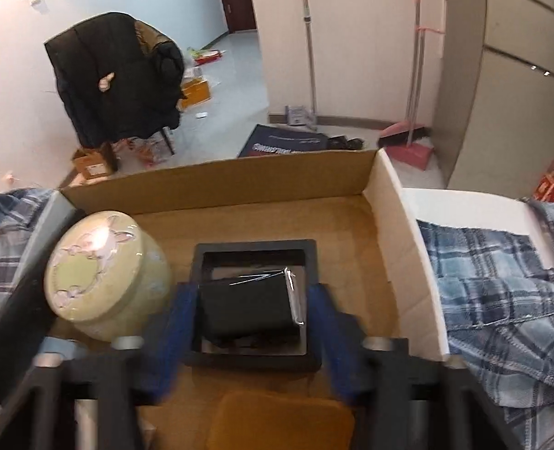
(1) Are the camera and pixel <61, 153> separated by more than 2.3 metres?
Solution: no
(2) Calculate the distance from pixel <310, 245> to pixel <133, 151>.
Solution: 1.81 metres
(3) If I'm looking through this camera, how far away is pixel <390, 119>?
Solution: 1.40 metres
(4) From this vantage point, how far off is pixel <433, 112>?
Solution: 1.27 metres
(5) Which has the larger depth value, pixel <109, 253> or pixel <133, 151>?
Solution: pixel <133, 151>
